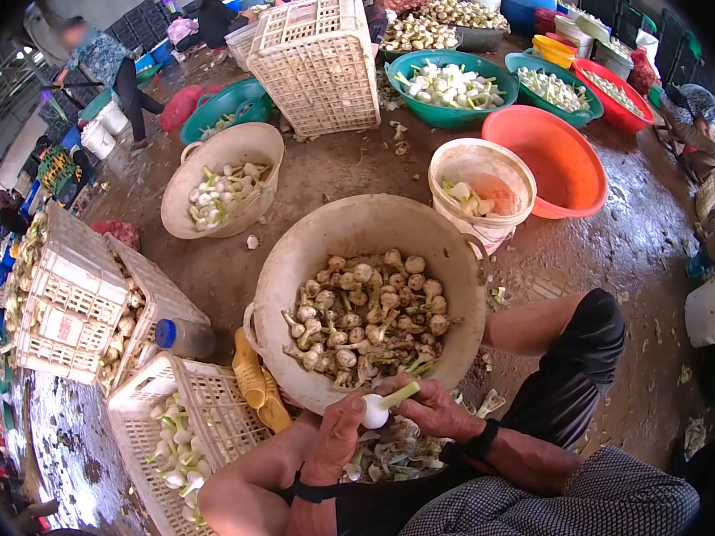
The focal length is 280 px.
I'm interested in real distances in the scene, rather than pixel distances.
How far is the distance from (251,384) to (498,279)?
744 millimetres

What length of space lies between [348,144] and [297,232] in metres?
0.53

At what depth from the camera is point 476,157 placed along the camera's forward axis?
26.30 inches

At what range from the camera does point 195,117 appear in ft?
3.82

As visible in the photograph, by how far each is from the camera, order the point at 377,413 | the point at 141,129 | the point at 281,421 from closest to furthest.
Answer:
the point at 377,413, the point at 281,421, the point at 141,129

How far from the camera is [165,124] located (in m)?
1.54

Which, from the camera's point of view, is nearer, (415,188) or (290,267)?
(290,267)

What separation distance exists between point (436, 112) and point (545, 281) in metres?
0.69

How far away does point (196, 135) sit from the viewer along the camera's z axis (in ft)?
3.98

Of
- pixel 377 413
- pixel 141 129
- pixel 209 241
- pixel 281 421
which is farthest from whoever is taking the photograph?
pixel 141 129

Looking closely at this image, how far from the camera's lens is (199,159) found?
0.99m

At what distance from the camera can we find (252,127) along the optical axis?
956 millimetres

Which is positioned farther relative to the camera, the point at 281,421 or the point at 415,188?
the point at 415,188

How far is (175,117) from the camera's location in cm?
153.2

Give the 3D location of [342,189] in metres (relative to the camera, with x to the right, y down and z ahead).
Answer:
(-0.051, -0.278, 0.942)

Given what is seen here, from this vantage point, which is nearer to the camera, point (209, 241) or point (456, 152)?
point (456, 152)

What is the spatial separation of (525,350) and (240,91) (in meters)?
1.76

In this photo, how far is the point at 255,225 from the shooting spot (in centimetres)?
94.0

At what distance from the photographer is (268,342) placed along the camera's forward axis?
0.59 meters

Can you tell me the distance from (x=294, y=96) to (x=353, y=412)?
3.110ft

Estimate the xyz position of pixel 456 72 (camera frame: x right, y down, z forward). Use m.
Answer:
(0.460, -0.906, 0.968)

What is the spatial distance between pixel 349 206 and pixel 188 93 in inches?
74.91

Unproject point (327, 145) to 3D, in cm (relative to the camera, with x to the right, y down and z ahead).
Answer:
(-11.9, -49.3, 102.3)
